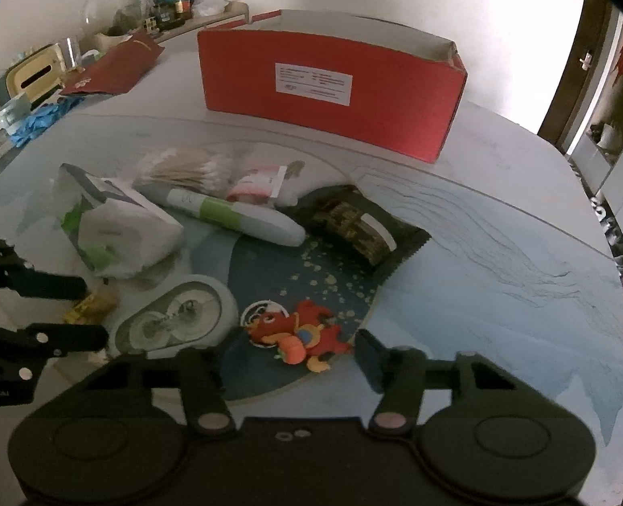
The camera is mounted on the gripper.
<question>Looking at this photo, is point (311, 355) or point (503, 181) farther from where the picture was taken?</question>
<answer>point (503, 181)</answer>
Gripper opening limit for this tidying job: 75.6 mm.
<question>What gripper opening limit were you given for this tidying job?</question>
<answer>75.6 mm</answer>
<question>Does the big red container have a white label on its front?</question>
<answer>Yes, it does</answer>
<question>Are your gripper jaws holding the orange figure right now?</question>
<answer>No, the orange figure is resting on the table between your jaws.</answer>
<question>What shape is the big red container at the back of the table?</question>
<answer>Rectangular box</answer>
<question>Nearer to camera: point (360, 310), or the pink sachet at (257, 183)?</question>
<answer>point (360, 310)</answer>
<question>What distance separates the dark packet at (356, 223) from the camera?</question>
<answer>about 18.6 cm</answer>
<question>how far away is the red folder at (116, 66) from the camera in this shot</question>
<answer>about 41.2 cm</answer>
